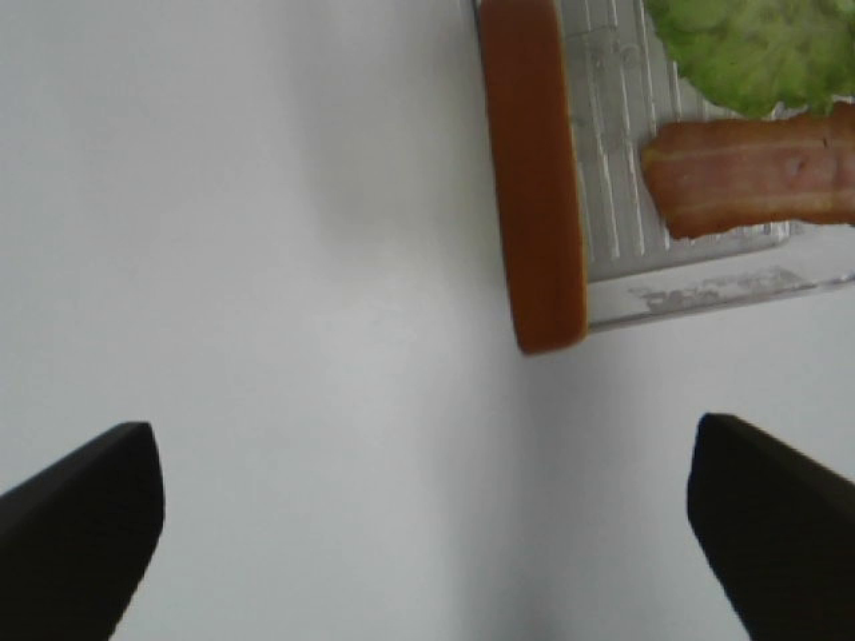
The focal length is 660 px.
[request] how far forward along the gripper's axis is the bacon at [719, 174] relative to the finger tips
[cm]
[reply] Along the gripper's pointing direction, the bacon at [719, 174] lies ahead of the fingertips by 18.2cm.
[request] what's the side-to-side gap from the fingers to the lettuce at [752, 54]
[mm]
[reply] The side offset from the fingertips to the lettuce at [752, 54] works out to 133mm to the right.
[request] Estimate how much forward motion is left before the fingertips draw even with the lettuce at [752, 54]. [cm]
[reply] The forward distance from the fingertips along the tool axis to the lettuce at [752, 54] is 17.8cm.
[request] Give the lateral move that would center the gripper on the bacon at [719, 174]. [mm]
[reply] To be in line with the bacon at [719, 174], the fingertips should slide 129mm to the right.
